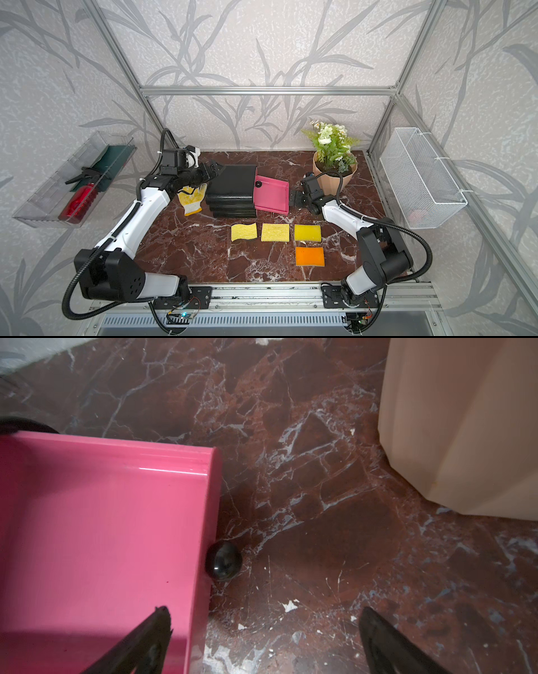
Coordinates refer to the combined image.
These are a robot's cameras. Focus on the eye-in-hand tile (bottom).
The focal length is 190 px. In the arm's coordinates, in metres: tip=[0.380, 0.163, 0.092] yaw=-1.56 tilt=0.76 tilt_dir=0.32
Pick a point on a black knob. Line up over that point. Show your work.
Black knob: at (223, 561)
Where the gripper would land: (289, 590)
Gap right in the image ≈ -0.041 m
Gap up in the image ≈ 0.024 m
Image right, in the arm's axes = (cos(yaw), sin(yaw)) = (cos(-1.56), sin(-1.56)) = (0.011, -1.000)
Image up, in the arm's axes = (-sin(yaw), cos(yaw)) = (1.000, 0.011)
Move = gap right × image right + gap up × image up = -0.041 × (0.011, -1.000) + 0.024 × (1.000, 0.011) = (0.024, 0.041) m
Goal = tip + move = (0.380, 0.163) + (0.024, 0.041) = (0.404, 0.204) m
Length of the move = √(0.024² + 0.041²) = 0.048 m
Already lined up (within 0.02 m)? 0.048 ≥ 0.02, so no
